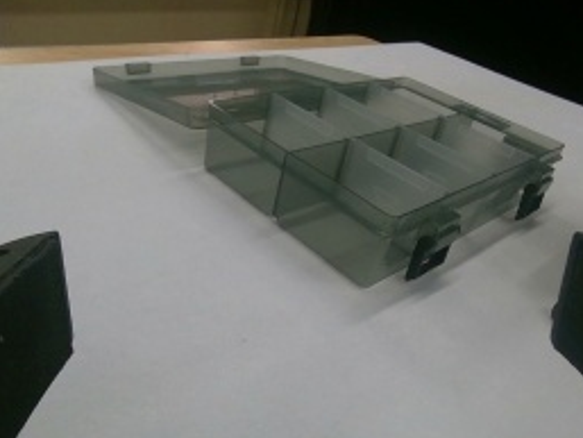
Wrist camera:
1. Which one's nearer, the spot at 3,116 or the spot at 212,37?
The spot at 3,116 is nearer the lens.
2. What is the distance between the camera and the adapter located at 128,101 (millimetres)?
I can't answer that: there isn't an adapter in the photo.
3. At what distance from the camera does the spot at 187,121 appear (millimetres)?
Estimated at 295 millimeters.
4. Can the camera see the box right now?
Yes
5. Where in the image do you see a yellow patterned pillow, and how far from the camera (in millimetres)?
This photo doesn't show any yellow patterned pillow.
